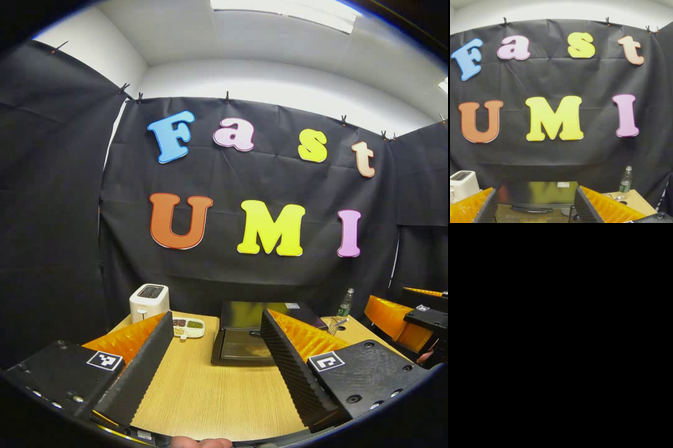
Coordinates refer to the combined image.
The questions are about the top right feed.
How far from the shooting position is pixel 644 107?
0.984 metres

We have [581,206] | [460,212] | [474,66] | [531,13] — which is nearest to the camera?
[460,212]

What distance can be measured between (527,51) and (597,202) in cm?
106.9

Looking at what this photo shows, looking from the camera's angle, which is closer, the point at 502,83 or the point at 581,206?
the point at 581,206

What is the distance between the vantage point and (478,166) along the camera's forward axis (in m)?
0.829

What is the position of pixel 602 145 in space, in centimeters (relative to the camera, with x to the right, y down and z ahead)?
(27.2, 23.5, 95.0)

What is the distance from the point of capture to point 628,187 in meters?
0.721

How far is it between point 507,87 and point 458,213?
962mm

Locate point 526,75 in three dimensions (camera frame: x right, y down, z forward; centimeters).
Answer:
(-21.7, -26.8, 97.2)

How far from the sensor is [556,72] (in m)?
1.003

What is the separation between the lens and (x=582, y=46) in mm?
1031

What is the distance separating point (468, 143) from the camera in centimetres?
81.8

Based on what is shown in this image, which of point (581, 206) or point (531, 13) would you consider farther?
point (531, 13)

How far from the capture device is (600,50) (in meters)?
1.036

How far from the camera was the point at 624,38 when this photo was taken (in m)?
1.053

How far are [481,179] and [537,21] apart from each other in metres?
1.357

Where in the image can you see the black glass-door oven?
[536,217]

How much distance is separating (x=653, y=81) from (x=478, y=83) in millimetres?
1235
